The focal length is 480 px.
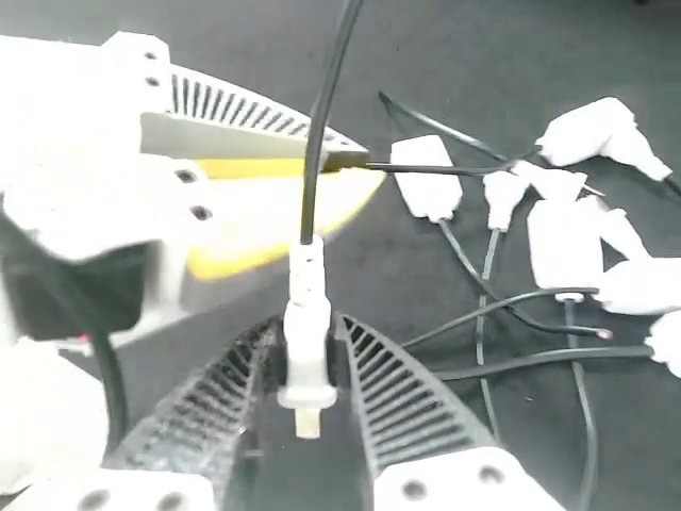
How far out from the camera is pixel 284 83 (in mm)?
373

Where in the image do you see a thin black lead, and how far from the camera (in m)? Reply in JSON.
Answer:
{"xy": [447, 169], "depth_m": 0.287}

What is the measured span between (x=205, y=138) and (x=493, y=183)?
0.689ft

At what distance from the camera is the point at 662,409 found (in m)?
0.23

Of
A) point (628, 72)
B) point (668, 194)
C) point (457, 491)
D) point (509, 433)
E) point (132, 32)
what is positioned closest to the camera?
point (457, 491)

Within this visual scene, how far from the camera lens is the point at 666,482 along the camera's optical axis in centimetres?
21.1

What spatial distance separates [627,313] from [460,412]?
0.654 feet

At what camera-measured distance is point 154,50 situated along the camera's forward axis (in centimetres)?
12.2

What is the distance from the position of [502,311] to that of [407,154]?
0.362ft

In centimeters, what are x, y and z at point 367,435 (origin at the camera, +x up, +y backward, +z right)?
(-3.4, -8.7, 0.6)

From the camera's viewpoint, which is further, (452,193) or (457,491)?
(452,193)

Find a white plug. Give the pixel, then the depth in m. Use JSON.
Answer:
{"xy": [305, 367], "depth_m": 0.115}

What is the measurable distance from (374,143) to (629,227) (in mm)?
162

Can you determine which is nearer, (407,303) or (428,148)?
(407,303)

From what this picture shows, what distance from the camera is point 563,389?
0.775 feet

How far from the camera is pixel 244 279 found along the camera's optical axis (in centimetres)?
10.7

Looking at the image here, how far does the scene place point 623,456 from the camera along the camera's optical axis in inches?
8.59

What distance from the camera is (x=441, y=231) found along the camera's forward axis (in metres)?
0.29

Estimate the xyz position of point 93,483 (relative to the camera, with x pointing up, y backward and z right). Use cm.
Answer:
(-3.5, -7.2, -3.6)
